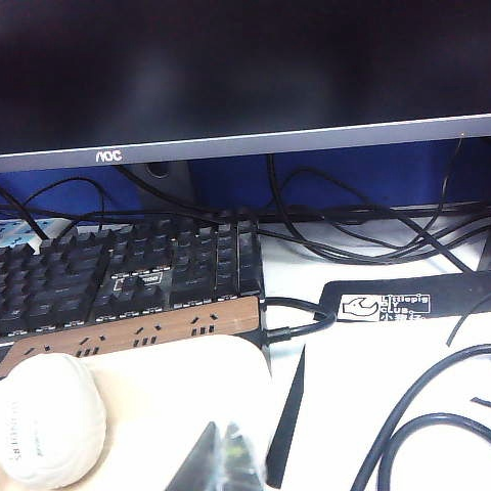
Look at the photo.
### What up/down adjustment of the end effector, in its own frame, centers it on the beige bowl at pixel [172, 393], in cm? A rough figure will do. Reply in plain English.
The up/down move of the end effector in its own frame that lines it up with the beige bowl at pixel [172, 393] is 16 cm down.

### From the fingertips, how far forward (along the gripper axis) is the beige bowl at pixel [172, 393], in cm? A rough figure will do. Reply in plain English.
In the gripper's forward direction, the gap from the tips to the beige bowl at pixel [172, 393] measures 14 cm.

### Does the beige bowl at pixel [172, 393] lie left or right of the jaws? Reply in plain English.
For alignment with the beige bowl at pixel [172, 393], the direction of travel is left.

